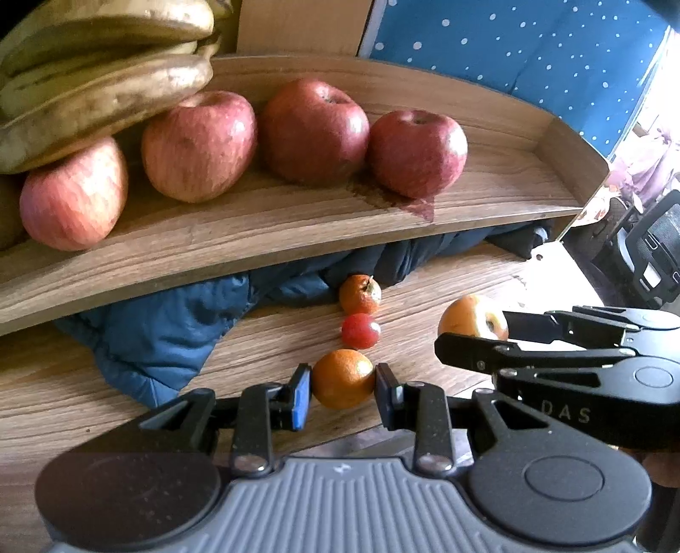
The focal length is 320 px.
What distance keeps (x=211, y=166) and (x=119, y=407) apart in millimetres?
152

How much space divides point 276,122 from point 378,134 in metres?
0.063

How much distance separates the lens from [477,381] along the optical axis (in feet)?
0.709

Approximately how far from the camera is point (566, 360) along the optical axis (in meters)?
0.101

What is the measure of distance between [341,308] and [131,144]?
0.178 metres

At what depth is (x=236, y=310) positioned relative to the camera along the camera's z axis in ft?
0.577

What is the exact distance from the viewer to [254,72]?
15.7cm

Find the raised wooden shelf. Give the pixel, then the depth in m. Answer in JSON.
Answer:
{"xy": [297, 221], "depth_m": 0.171}

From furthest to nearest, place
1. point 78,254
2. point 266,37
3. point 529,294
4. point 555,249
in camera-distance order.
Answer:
point 555,249 > point 529,294 > point 266,37 > point 78,254

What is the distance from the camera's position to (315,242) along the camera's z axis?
0.167m

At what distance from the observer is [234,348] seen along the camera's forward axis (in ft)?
0.626

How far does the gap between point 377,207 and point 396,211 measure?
0.013m

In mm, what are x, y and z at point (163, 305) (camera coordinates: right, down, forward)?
(-94, 6, 146)

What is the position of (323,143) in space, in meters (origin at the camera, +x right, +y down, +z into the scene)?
(-0.010, -0.081, 0.156)

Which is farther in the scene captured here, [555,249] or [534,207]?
[555,249]

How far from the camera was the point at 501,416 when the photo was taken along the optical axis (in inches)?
3.07

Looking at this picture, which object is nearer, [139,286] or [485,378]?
[139,286]

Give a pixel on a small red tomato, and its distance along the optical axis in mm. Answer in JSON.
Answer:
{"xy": [360, 331], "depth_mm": 199}

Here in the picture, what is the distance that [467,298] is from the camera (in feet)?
0.588

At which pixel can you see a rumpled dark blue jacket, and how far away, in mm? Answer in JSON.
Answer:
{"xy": [169, 323], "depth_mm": 150}

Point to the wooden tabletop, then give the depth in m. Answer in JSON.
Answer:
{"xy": [106, 408], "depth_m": 0.145}
